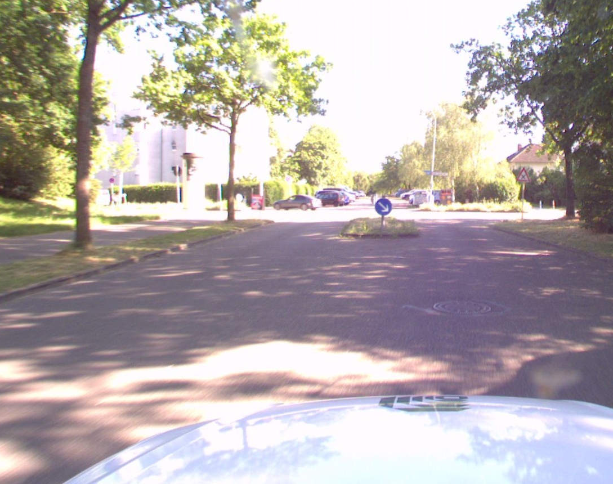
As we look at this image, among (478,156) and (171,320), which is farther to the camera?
(478,156)

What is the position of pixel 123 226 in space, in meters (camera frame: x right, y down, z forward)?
(-7.35, -0.76, 25.14)

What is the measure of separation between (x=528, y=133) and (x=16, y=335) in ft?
84.5

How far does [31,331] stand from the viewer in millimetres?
7295

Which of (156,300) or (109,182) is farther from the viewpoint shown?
(109,182)

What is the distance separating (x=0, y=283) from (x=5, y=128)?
746cm

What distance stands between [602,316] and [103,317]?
631cm

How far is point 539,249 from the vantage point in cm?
1419

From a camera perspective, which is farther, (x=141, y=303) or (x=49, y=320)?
(x=141, y=303)

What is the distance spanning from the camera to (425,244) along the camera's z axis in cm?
1549

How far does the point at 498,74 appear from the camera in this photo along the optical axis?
26727 mm

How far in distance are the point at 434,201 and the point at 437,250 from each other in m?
42.1

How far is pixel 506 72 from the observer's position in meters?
24.0

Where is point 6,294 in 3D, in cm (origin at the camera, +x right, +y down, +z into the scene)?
(-439, 72, 955)

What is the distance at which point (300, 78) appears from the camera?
79.1 feet

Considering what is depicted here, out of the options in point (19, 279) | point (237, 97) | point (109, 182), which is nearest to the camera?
point (19, 279)

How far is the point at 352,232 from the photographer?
18.3 metres

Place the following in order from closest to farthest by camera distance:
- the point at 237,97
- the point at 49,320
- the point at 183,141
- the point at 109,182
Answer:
the point at 49,320, the point at 237,97, the point at 109,182, the point at 183,141

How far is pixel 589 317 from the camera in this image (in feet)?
20.7

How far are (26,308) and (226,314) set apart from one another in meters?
3.17

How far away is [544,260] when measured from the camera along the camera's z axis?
1169cm

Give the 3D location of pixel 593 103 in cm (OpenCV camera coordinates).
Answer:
(607, -285, 1040)

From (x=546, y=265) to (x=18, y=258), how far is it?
39.0 feet
